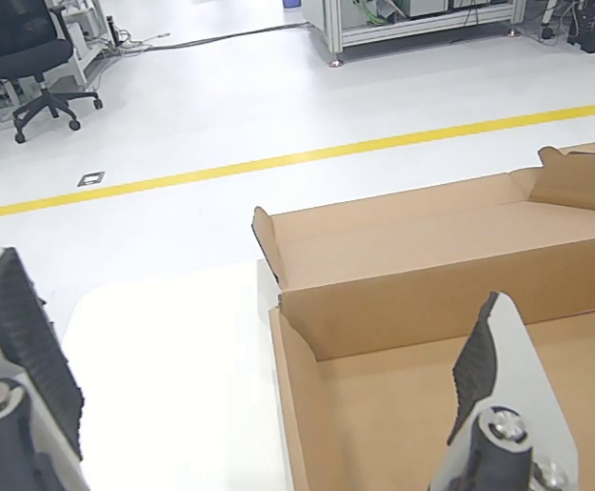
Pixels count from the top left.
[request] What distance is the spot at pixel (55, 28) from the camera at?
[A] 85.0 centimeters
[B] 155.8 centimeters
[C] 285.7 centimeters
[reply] C
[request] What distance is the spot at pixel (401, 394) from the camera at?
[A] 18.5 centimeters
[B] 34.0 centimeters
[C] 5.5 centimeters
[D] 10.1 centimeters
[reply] B
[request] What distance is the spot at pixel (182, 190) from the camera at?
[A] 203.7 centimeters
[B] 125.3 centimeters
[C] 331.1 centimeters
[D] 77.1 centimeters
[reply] A
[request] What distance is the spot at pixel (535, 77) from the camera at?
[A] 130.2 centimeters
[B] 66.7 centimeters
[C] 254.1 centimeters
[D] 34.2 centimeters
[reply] C
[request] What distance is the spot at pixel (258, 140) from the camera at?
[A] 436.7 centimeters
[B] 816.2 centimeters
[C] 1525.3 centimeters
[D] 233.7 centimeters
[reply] D
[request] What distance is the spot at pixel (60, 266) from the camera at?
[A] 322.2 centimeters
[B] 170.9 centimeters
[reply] B
